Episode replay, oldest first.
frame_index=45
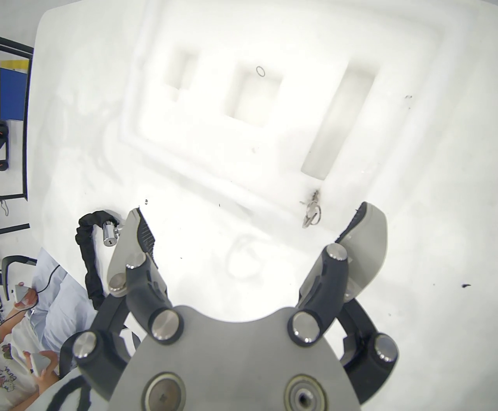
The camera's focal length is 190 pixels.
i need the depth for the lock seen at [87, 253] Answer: I'd estimate 36.6 centimeters.
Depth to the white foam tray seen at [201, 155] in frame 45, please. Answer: About 20.9 centimeters from the camera.
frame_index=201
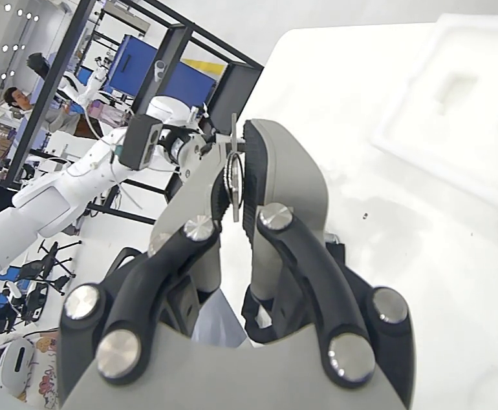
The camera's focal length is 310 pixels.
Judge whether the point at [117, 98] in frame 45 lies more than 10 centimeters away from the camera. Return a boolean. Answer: true
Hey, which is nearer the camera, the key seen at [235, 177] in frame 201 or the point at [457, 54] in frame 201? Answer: The key seen at [235, 177] in frame 201, it seems.
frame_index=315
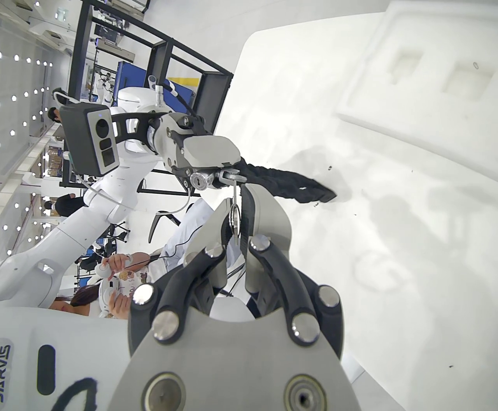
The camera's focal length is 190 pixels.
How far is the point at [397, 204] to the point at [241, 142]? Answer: Best guess: 44.5 centimeters.
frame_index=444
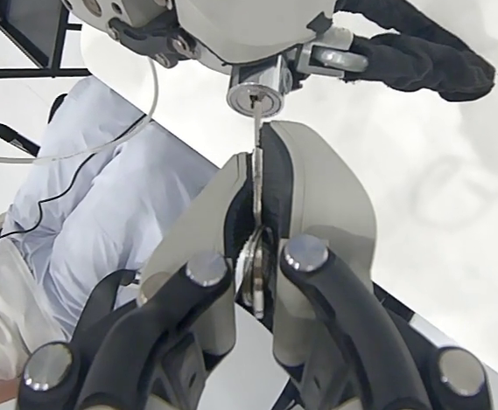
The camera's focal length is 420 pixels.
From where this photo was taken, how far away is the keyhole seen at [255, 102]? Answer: 13.0 centimeters, roughly.
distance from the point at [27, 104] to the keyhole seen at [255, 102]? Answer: ~231.7 centimeters
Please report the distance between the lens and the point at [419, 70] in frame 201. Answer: Somewhere near 39.3 centimeters.
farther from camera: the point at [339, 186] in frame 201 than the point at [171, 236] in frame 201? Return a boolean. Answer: true
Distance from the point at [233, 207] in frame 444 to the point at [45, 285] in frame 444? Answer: I'd say 88.6 centimeters.
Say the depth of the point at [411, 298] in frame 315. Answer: Looks like 27.1 centimeters.
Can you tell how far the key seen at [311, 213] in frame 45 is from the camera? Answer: It's 17.0 centimeters away.
